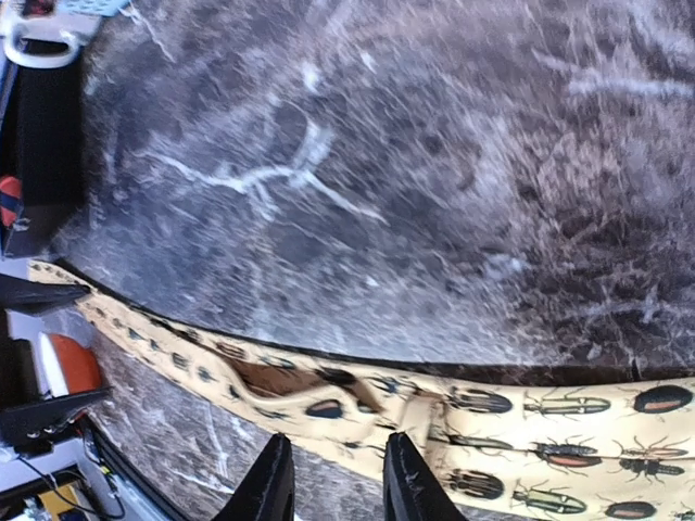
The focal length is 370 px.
Operator: How far left or right of the fingertips is the fabric located at (x=599, y=450)?
Robot: right 99 mm
Operator: Depth to the fabric located at (x=599, y=450), please.
Robot: 103 mm
Operator: Give the up/down error between the gripper's forward axis and the fabric located at (x=599, y=450), measured in the wrist camera view.
Robot: down 22 mm
